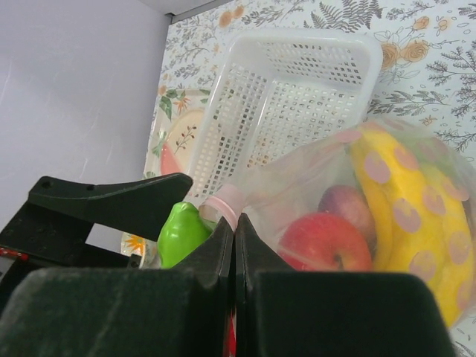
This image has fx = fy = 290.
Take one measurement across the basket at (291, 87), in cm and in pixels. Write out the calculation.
Real size ≈ 28.8 cm
Edges: (201, 128), (374, 40)
Size in the image = √((374 - 201)² + (128 - 40)²) = 194 px
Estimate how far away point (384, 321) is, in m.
0.030
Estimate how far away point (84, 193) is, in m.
0.214
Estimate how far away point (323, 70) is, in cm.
43.3
